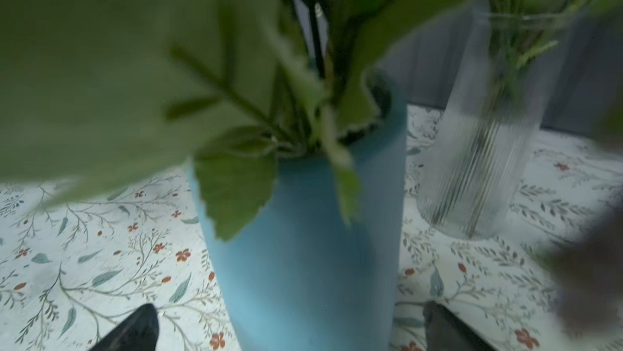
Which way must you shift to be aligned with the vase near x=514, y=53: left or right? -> right
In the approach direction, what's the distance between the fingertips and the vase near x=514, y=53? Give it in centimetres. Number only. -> 15.1
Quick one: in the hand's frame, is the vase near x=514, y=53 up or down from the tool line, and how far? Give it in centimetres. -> up: 6.8
